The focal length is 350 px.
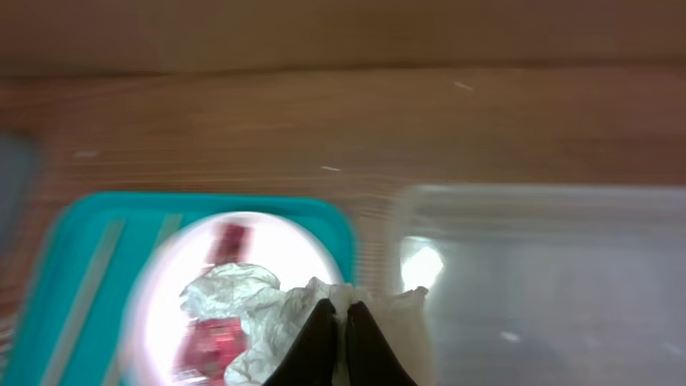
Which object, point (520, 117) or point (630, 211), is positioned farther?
point (520, 117)

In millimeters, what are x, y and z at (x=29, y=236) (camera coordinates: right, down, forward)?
(-332, 48, 369)

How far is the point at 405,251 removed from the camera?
12.32 inches

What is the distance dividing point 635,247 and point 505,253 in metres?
0.105

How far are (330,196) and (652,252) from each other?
27.8cm

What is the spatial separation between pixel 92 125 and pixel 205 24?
198 millimetres

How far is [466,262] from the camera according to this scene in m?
0.303

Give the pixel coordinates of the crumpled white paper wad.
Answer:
[281, 309]

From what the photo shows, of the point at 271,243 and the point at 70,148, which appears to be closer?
the point at 271,243

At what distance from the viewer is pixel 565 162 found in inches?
12.80

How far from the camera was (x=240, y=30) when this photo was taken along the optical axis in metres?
0.342

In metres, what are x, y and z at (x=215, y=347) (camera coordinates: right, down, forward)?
(-0.104, 0.131, 0.290)

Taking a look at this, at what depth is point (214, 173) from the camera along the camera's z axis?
14.44 inches

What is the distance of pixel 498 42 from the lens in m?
0.342

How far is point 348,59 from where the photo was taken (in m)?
0.376

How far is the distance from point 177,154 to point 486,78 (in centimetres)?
34.3

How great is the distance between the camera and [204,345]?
293 mm

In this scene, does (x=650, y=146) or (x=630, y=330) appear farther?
(x=650, y=146)
